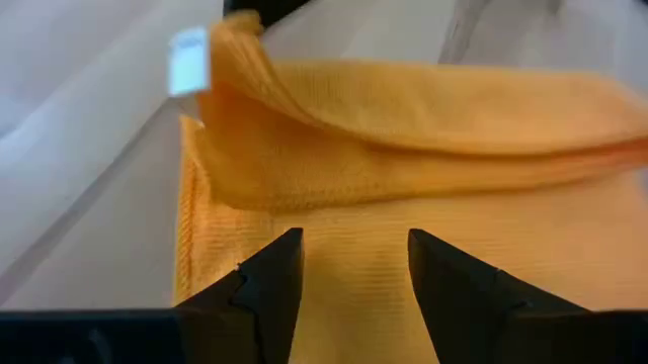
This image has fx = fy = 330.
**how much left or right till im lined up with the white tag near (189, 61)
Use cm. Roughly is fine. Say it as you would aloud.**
Left: five centimetres

